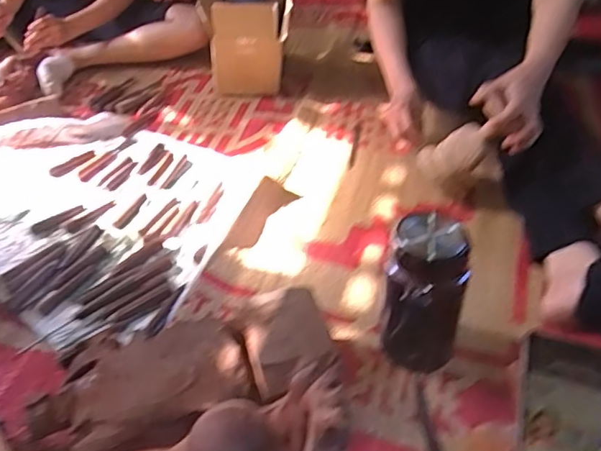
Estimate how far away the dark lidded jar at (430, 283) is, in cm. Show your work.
Edges: (441, 213), (409, 372)
Actual span ≈ 20.1 cm
Span in pixels = √((441 − 409)² + (372 − 213)²) = 162 px
Focal length ≈ 540 px
Depth = focal length × actual span / span in pixels = 540 × 20.1 / 162 = 67.0 cm
